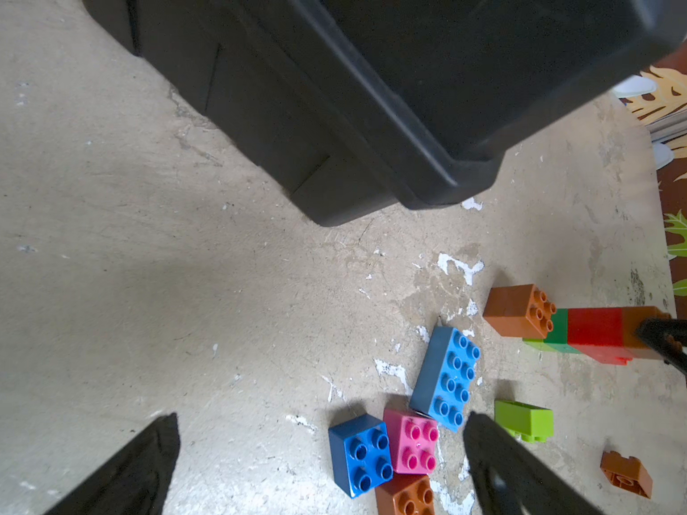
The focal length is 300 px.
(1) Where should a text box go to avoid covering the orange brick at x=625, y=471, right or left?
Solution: left
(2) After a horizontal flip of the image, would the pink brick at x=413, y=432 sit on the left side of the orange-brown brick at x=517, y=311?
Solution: no
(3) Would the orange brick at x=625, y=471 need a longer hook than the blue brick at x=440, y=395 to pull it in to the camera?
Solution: yes
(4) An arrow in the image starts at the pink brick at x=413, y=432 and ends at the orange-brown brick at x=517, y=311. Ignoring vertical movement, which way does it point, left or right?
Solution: right
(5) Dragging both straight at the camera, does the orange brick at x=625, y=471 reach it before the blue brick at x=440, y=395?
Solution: no
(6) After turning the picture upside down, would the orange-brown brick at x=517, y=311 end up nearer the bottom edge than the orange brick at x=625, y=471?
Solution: yes
